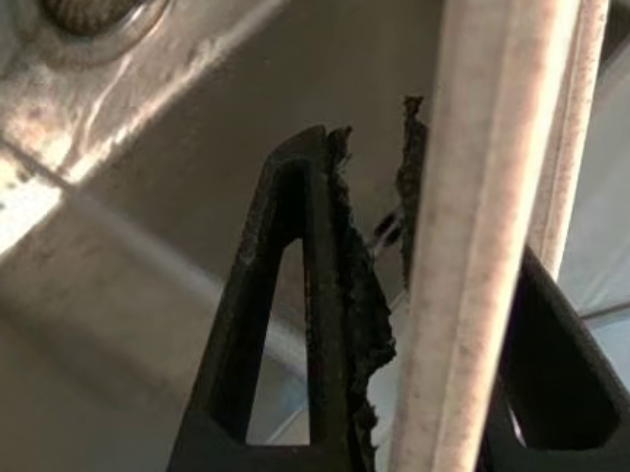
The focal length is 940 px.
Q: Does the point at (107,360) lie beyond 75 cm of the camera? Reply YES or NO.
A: NO
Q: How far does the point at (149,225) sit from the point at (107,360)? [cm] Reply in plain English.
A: The real-world distance between the point at (107,360) and the point at (149,225) is approximately 8.4 cm.
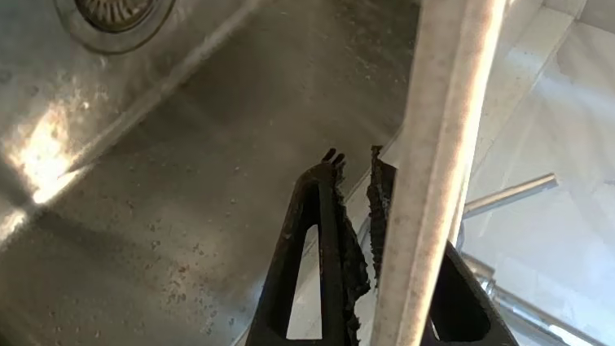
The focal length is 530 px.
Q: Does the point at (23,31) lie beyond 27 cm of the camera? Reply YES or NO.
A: YES
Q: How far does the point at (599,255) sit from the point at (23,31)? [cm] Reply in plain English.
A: The real-world distance between the point at (23,31) and the point at (599,255) is approximately 50.0 cm.
